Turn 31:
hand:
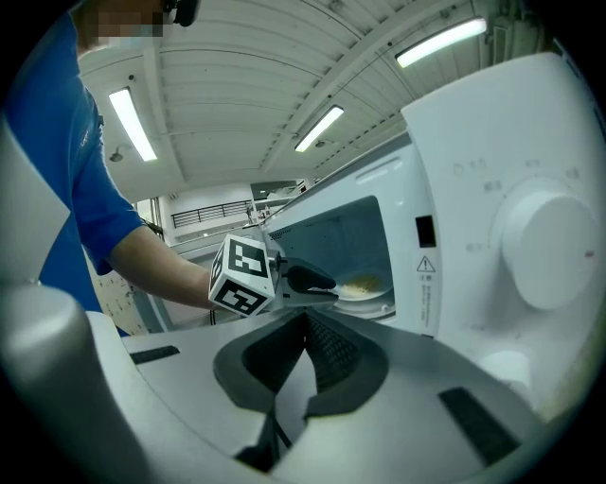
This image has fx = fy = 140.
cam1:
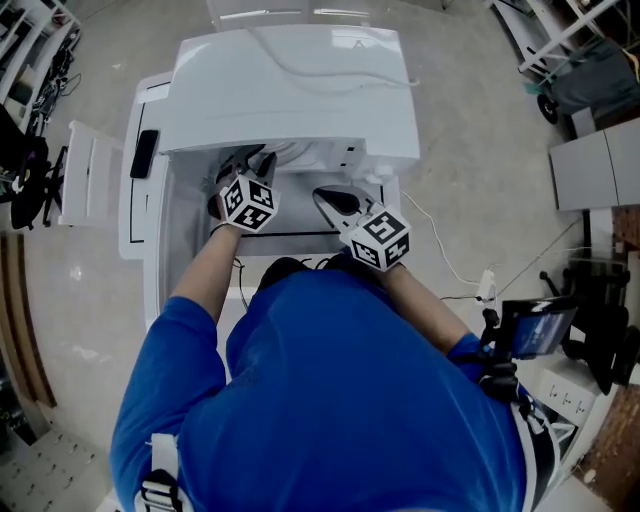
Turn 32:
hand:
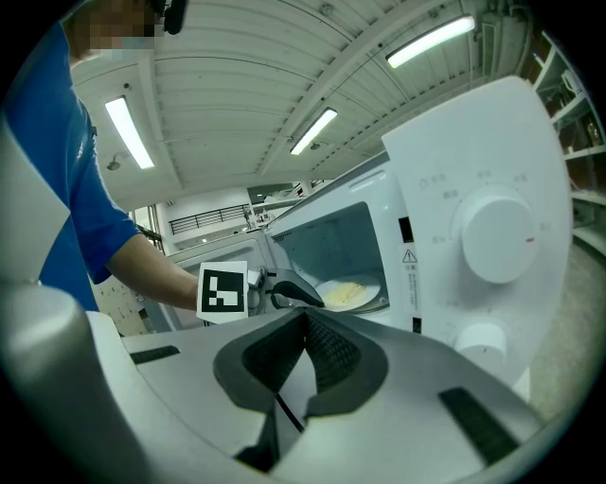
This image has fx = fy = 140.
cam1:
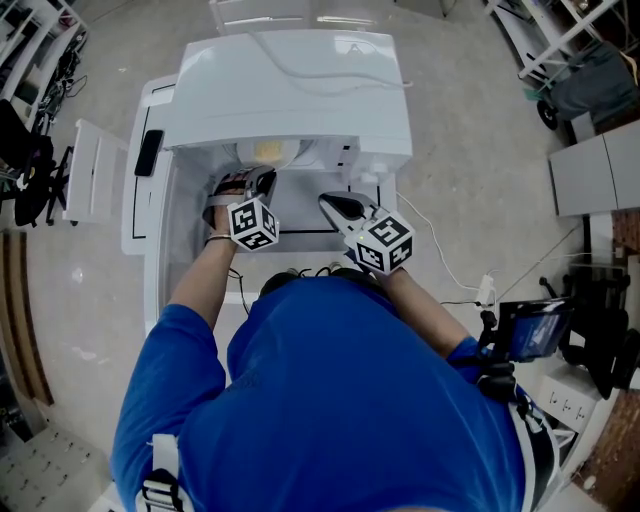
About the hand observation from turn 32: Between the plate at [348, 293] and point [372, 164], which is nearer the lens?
Point [372, 164].
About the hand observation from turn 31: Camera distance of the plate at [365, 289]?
259 millimetres.
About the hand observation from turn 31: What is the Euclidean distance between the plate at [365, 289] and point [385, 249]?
167 millimetres.
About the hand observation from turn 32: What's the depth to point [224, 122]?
1543 millimetres.
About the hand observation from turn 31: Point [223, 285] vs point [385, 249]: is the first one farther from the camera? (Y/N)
N.
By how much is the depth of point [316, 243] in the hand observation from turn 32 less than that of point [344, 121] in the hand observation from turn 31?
1697 millimetres.
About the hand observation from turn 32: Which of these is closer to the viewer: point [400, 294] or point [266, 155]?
Point [400, 294].
